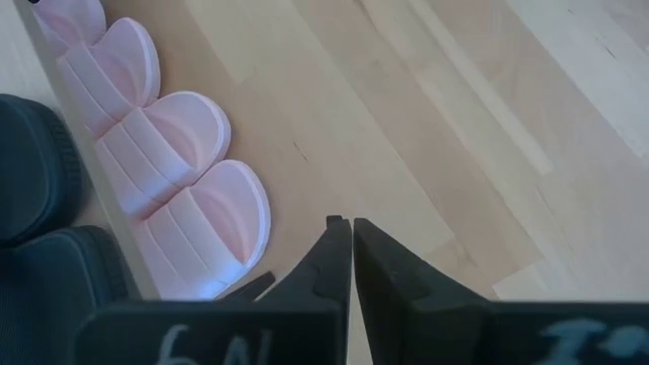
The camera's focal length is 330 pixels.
(1) Suppose you drive the end effector forward by 10 cm. Would you still come up short of the pale pink slide at (160, 147)? Yes or no?
Solution: Yes
(2) Side of the pale pink slide at (160, 147) with respect to the end effector: left or right?
Solution: Left
